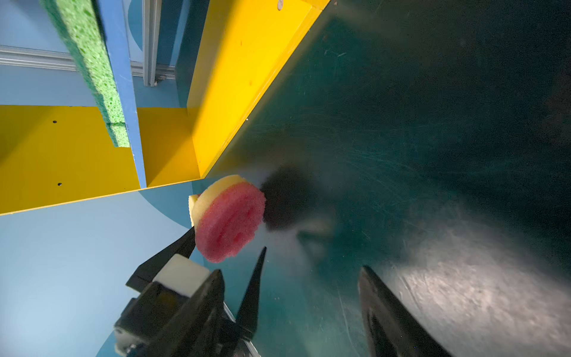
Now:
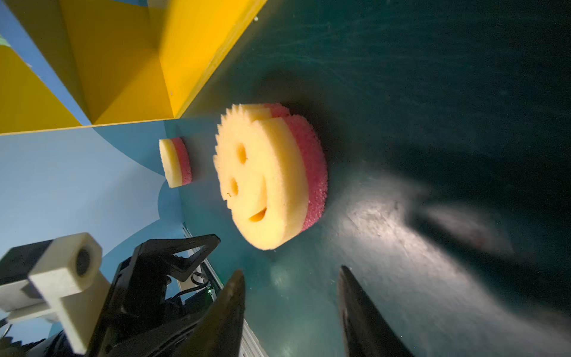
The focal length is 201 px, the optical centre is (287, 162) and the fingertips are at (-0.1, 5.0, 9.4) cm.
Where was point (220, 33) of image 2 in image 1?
[230, 125]
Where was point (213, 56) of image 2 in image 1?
[226, 137]
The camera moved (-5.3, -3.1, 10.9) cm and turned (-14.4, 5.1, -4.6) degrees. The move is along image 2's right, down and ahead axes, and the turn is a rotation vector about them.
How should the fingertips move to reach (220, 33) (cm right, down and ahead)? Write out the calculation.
Match in image 1: (230, 125)
Lens distortion: small, but non-square pixels can throw off triangulation
Depth ~ 18.9 cm
Right of the camera ~ -6.3 cm
Down from the camera ~ -11.4 cm
Offset = (right, down, depth) - fingertips = (-6.3, -11.4, 18.9) - (-0.1, 5.0, 9.4) = (-6.2, -16.4, 9.5) cm
Between the fingers? no
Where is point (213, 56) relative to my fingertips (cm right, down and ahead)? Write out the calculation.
Match in image 1: (226, 137)
Lens distortion: small, but non-square pixels can throw off triangulation
Depth ~ 21.1 cm
Right of the camera ~ -7.8 cm
Down from the camera ~ -10.5 cm
Offset = (right, down, depth) - fingertips = (-7.8, -10.5, 21.1) - (-0.1, 5.0, 9.4) = (-7.7, -15.5, 11.7) cm
Between the fingers? no
